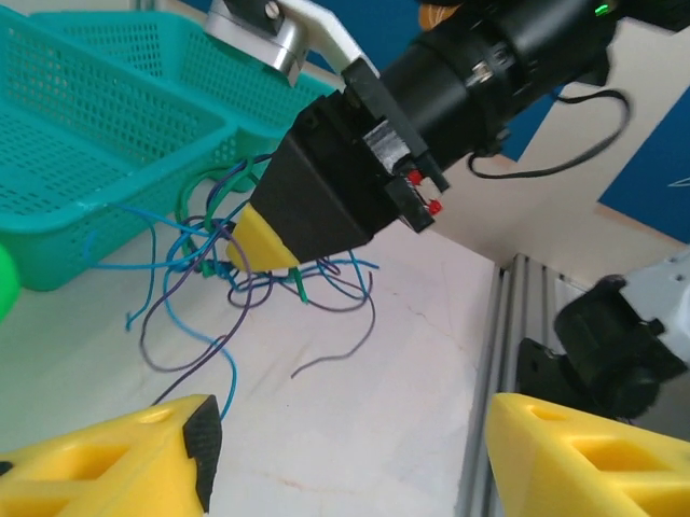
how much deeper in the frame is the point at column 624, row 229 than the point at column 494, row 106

Roughly 42.7 centimeters

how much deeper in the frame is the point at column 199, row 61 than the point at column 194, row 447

Roughly 61.9 centimeters

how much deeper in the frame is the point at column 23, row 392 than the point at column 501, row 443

Roughly 19.5 centimeters

